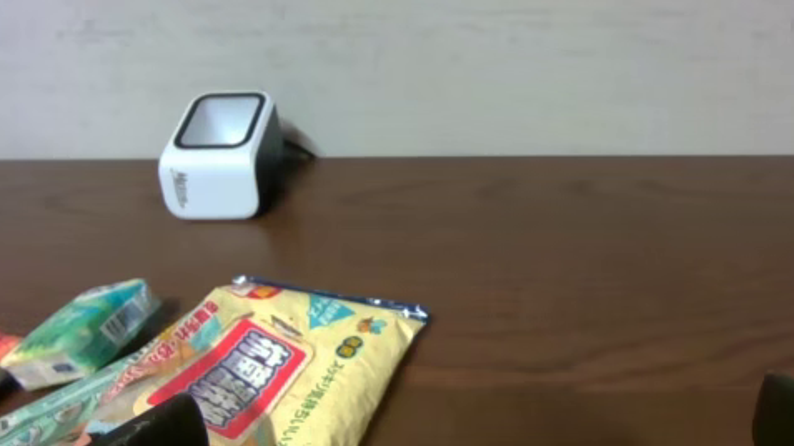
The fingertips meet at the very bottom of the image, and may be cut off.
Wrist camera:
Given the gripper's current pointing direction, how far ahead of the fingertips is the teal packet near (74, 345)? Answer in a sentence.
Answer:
To be level with the teal packet near (74, 345), the gripper must still advance 7.0 inches.
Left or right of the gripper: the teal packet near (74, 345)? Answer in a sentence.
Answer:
To bring the tool in line with the teal packet near (74, 345), nudge it left.
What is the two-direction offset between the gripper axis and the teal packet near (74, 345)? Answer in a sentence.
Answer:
To line the gripper up with the teal packet near (74, 345) in its own frame, it should move 8.8 inches to the left and 4.4 inches down.
